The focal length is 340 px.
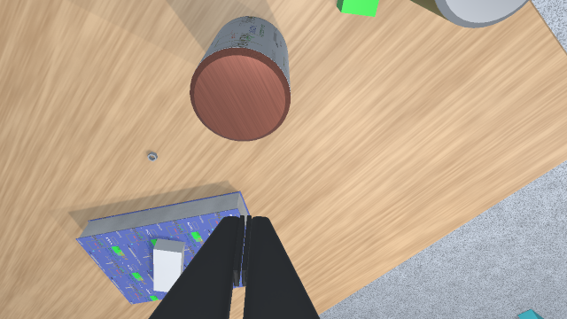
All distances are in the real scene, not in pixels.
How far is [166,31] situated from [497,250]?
1.711 meters

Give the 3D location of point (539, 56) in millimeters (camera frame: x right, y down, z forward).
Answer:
(258, -104, 338)

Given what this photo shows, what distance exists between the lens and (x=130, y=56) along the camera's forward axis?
1.097ft

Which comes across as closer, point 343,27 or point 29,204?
point 343,27

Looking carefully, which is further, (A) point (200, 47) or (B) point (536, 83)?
(B) point (536, 83)

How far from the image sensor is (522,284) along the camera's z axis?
1674mm

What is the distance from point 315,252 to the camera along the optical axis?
50.0 cm

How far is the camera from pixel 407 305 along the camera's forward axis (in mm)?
1765

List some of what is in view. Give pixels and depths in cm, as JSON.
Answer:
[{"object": "block", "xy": [167, 263], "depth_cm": 43.4}, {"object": "nut", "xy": [152, 159], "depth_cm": 40.1}, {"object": "can", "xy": [243, 81], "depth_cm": 23.5}, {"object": "book", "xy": [141, 232], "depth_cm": 42.6}]

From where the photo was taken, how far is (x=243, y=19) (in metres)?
0.297

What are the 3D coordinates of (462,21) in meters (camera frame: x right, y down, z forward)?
(0.109, -0.084, 0.204)

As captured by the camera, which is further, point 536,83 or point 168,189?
point 168,189

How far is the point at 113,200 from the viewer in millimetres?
440

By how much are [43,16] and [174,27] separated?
12.1 centimetres

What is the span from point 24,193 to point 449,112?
0.531 metres

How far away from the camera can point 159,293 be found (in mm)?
499

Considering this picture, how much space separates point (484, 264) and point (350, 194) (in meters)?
1.502

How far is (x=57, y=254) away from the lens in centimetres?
49.9
